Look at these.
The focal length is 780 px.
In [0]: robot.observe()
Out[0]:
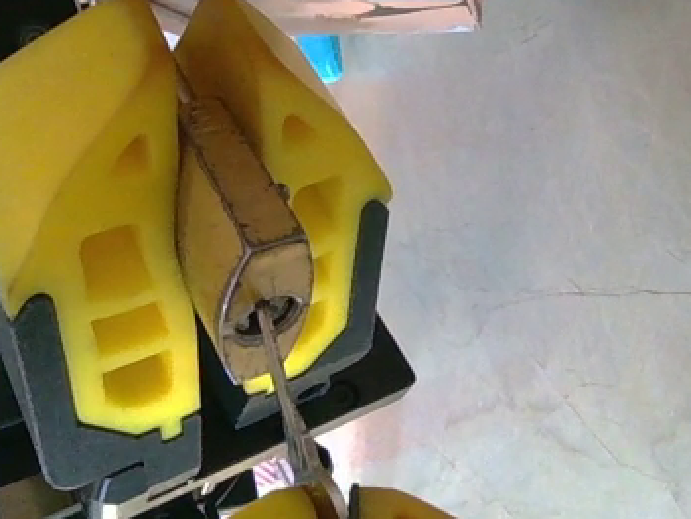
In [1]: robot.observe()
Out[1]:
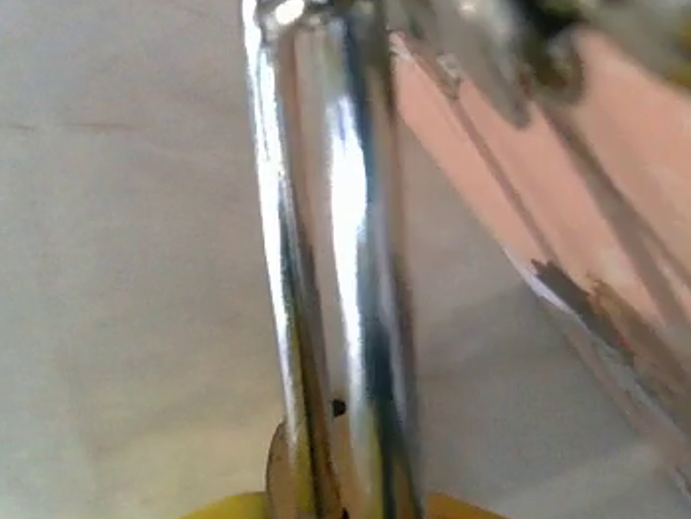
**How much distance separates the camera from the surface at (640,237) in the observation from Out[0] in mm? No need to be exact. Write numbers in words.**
two hundred six millimetres

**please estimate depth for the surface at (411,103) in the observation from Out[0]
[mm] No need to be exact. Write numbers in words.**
three hundred forty-two millimetres

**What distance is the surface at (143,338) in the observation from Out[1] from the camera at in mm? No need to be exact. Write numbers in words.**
ninety-seven millimetres

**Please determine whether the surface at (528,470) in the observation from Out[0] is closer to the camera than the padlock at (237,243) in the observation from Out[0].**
no

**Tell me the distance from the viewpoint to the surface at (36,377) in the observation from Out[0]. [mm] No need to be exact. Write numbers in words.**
one hundred one millimetres

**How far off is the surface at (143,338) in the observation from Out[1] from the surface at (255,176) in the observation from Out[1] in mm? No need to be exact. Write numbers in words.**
twenty-six millimetres

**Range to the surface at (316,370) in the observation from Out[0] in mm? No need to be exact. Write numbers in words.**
one hundred thirty-four millimetres

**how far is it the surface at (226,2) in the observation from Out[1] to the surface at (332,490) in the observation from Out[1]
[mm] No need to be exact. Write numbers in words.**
fifty-seven millimetres

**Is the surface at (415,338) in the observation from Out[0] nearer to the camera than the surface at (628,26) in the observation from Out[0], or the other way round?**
the surface at (628,26) in the observation from Out[0]

